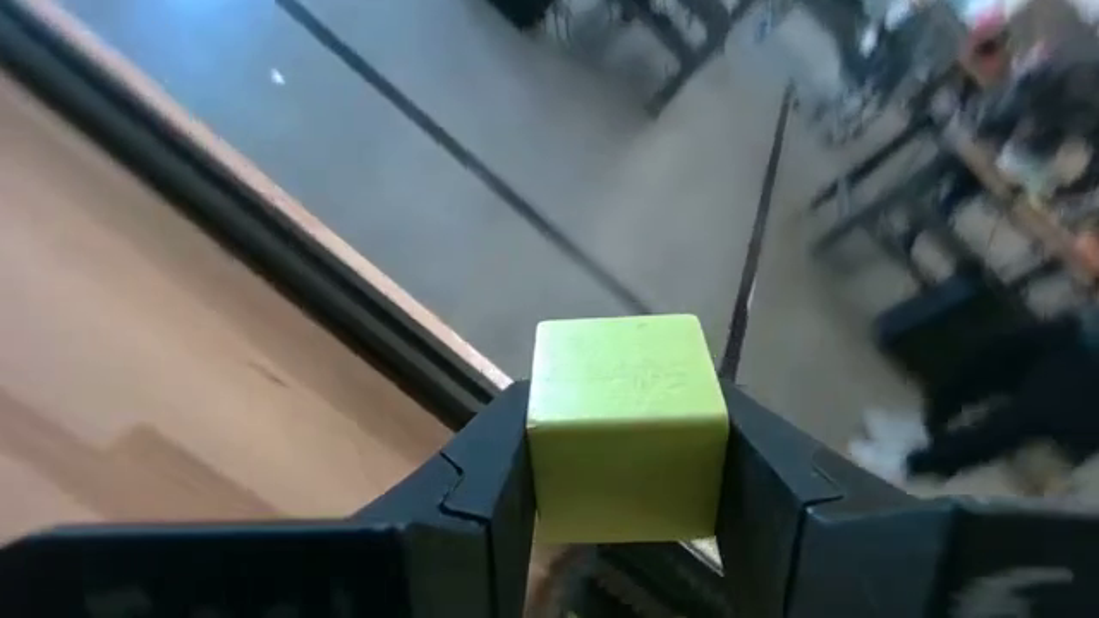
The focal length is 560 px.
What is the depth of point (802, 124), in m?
3.562
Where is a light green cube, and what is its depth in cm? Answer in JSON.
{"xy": [625, 418], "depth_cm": 8.5}
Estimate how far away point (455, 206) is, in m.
1.649
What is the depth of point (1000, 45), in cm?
259.5
